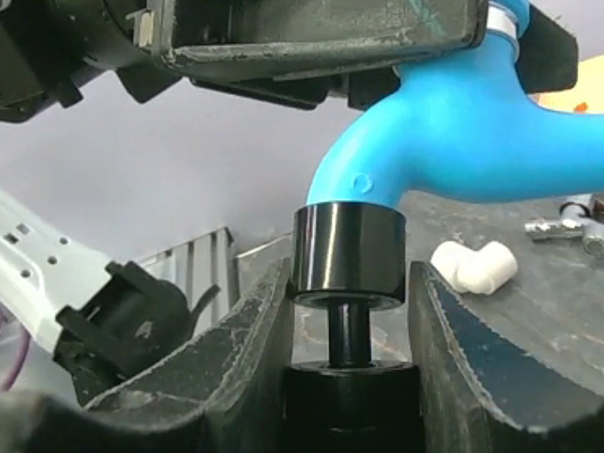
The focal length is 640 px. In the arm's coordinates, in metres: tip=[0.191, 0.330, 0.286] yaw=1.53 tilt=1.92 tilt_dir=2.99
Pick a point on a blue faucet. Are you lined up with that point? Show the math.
Blue faucet: at (459, 136)
Where the gripper would land, going straight down: (356, 276)
Error right in the picture ~ 0.032 m
Error up in the picture ~ 0.003 m
Picture right, in the arm's axes = (cos(yaw), sin(yaw)) = (cos(1.53), sin(1.53)) = (0.041, 0.999)
Picture up, in the arm's axes = (-sin(yaw), cos(yaw)) = (-0.999, 0.041)
Move = error right * picture right + error up * picture up = 0.032 * (0.041, 0.999) + 0.003 * (-0.999, 0.041) = (-0.002, 0.032) m
New position = tip + move = (0.191, 0.330) + (-0.002, 0.032) = (0.189, 0.362) m
Length of the move = sqrt((-0.002)**2 + 0.032**2) = 0.032 m
Lined up (within 0.02 m)? 0.032 >= 0.02, so no
